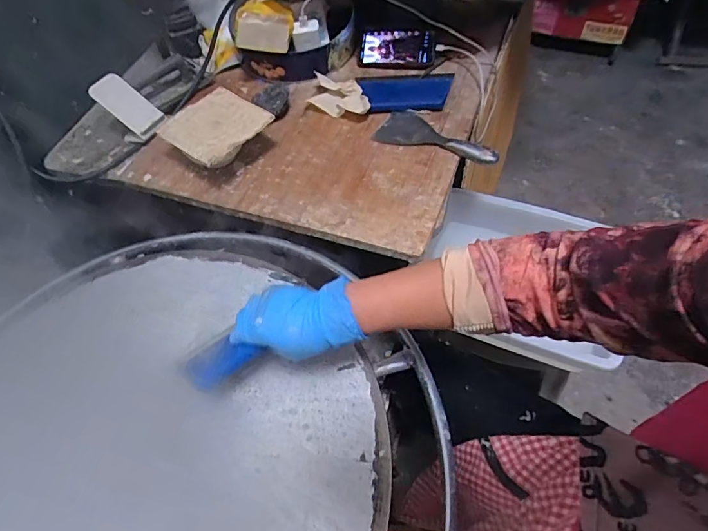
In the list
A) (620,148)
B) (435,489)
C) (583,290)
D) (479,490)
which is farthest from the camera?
(620,148)

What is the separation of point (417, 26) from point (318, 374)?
0.749m

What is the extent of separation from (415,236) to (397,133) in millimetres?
242

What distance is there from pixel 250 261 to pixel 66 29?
0.652 m

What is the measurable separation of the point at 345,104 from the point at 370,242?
0.315 meters

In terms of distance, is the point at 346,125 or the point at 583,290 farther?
the point at 346,125

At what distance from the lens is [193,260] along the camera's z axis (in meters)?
0.657

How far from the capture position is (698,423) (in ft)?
0.679

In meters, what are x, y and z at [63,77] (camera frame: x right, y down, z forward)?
(-0.595, -0.386, 0.909)

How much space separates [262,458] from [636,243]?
41.7cm

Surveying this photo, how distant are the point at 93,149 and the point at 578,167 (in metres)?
1.374

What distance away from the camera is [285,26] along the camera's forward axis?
837 mm

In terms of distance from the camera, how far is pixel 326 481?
468 mm

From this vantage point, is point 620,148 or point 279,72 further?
point 620,148

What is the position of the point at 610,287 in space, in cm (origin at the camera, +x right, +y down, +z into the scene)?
(18.1, 1.5, 31.2)

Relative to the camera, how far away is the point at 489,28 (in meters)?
0.975

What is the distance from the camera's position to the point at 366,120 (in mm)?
838

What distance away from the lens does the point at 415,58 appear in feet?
3.002

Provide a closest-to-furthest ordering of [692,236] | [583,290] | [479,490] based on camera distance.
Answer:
[692,236], [583,290], [479,490]

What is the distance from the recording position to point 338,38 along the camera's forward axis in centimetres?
89.5

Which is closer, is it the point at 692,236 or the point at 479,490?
the point at 692,236

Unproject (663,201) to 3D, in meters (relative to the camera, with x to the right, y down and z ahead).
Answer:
(0.913, -0.189, 1.298)

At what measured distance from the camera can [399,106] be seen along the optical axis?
0.837 meters
